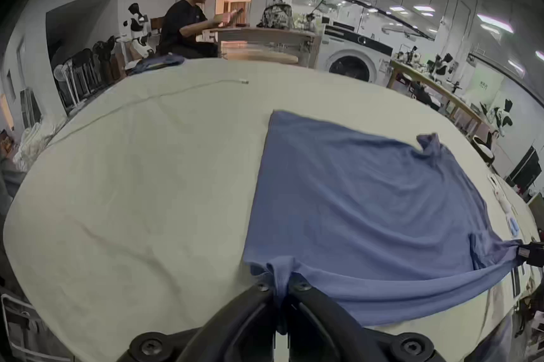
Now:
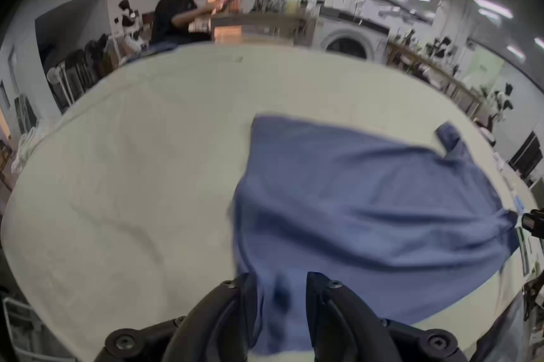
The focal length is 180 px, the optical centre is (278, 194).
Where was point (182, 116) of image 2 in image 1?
[189, 141]
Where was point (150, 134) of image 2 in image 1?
[158, 158]
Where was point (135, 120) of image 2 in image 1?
[142, 139]
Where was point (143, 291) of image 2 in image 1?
[156, 315]
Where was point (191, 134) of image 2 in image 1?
[199, 163]
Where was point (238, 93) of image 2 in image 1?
[244, 119]
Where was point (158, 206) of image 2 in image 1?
[169, 235]
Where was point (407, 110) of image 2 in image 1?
[407, 138]
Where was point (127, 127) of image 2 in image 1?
[134, 146]
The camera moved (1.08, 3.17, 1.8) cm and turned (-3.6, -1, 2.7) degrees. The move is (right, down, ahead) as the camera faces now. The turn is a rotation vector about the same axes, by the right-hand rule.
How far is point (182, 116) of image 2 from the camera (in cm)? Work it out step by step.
Same point in image 1: (189, 141)
Lens distortion: too large to triangulate
Estimated depth ≈ 27.2 cm
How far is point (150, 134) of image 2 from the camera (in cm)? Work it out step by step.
Same point in image 1: (158, 158)
Lens distortion: too large to triangulate
Estimated depth ≈ 24.2 cm
